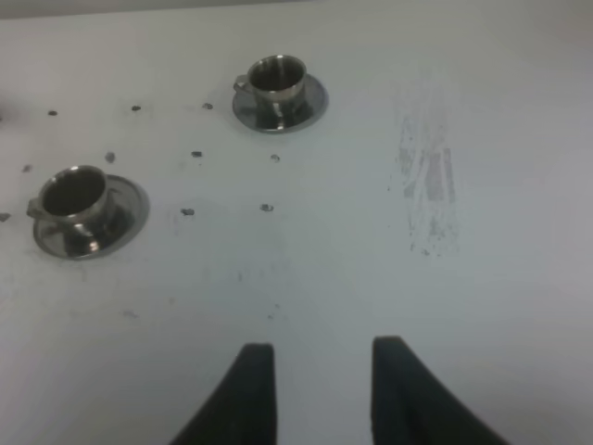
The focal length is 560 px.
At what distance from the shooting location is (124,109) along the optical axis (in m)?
0.599

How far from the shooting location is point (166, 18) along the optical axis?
711 millimetres

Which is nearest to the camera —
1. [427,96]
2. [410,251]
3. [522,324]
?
[522,324]

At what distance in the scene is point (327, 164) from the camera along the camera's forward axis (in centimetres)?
51.5

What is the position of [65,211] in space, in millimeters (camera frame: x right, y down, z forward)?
(-192, -12, 472)

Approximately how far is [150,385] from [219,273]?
0.101 meters

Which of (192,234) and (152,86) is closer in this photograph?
(192,234)

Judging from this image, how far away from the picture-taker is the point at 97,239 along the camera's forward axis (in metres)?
0.470

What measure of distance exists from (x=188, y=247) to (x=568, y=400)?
0.300 metres

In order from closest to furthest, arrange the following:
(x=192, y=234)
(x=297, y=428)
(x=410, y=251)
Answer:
(x=297, y=428)
(x=410, y=251)
(x=192, y=234)

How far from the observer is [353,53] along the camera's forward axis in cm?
62.4

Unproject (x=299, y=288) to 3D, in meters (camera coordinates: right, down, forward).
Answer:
(0.004, 0.048, 0.431)

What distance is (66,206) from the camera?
47.5 centimetres

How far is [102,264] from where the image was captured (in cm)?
46.6

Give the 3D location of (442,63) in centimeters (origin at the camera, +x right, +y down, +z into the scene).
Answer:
(15.6, -17.2, 59.5)

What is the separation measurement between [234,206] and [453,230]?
0.187 metres

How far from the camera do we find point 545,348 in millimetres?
382

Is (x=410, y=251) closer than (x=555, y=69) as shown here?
Yes

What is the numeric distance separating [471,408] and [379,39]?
0.428m

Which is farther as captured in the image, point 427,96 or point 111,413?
point 427,96

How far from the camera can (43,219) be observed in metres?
0.461

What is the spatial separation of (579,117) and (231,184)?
0.327 meters

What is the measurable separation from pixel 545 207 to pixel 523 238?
40mm
